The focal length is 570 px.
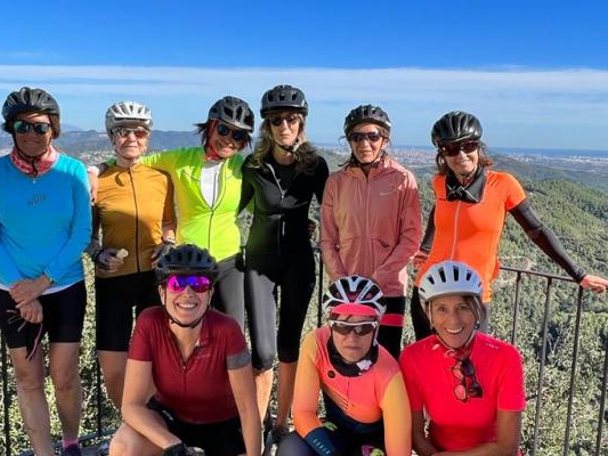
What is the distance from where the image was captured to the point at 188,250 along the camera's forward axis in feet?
11.1

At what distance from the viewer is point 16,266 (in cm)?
375

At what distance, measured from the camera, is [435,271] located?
127 inches

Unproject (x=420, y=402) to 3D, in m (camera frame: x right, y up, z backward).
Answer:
(0.66, -0.99, -3.20)

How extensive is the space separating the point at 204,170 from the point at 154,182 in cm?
38

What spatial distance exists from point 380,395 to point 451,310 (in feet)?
2.03

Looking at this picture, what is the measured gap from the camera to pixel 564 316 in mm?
58587

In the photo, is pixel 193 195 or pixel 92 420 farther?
pixel 92 420

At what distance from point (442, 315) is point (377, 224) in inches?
43.0

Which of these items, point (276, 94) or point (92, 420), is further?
point (92, 420)

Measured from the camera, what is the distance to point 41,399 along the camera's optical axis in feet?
12.9

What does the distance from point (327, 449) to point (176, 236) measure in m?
2.02

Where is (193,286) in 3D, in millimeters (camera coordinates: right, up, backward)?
(-643, -342, -3310)

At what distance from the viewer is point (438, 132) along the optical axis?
160 inches

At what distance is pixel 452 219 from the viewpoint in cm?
404

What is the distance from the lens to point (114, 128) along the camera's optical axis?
4206 millimetres

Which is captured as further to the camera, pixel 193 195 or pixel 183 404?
pixel 193 195

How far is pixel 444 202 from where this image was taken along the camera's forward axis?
4108 mm

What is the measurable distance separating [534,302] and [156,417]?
71.2 meters

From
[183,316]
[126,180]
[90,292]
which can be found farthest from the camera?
[90,292]

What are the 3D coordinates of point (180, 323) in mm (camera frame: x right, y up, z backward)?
(-711, -550, -3285)

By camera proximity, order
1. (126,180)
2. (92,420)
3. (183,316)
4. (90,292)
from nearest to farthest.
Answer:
1. (183,316)
2. (126,180)
3. (90,292)
4. (92,420)

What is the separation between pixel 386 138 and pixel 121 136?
1968mm
